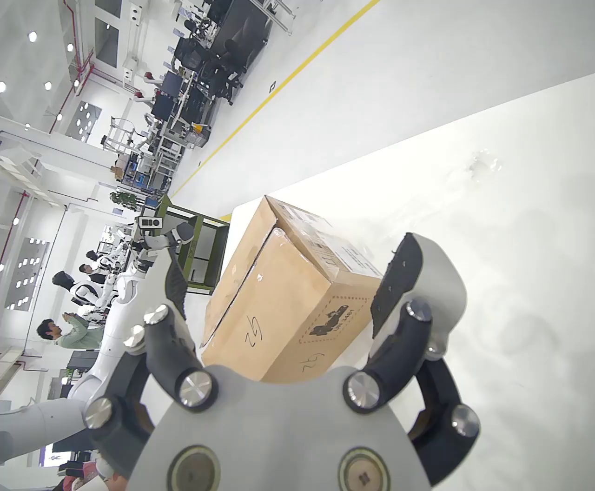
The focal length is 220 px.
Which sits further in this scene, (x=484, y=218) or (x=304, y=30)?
(x=304, y=30)

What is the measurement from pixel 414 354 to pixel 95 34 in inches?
297.71

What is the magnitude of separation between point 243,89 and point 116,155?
384.0cm

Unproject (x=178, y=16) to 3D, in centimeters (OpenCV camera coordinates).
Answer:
(-163.6, -322.9, 299.1)

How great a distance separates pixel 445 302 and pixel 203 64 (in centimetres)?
436.2

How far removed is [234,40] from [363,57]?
2.43 m

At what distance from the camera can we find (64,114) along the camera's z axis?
4759 millimetres

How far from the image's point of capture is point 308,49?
205.1cm

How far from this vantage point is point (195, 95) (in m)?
3.98

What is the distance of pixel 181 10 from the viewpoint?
9.655 ft

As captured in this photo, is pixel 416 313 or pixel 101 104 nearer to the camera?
pixel 416 313

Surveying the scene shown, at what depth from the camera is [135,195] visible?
17.212 ft

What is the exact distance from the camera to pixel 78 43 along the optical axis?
412.0 cm

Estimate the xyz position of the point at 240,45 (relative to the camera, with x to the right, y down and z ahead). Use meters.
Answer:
(-0.690, -2.650, 2.949)

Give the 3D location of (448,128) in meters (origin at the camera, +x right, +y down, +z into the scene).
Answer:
(0.263, -0.178, 0.346)

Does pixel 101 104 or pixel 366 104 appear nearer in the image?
pixel 366 104

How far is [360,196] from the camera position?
45.9 cm

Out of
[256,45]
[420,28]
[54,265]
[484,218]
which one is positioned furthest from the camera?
[54,265]

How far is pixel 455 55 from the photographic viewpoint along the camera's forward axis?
954 mm

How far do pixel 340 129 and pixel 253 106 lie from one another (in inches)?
71.33

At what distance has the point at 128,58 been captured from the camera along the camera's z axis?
4.54 meters

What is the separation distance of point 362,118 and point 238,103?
262.6 cm

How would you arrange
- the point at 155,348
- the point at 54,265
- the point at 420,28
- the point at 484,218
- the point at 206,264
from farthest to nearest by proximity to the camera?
the point at 54,265, the point at 206,264, the point at 420,28, the point at 484,218, the point at 155,348
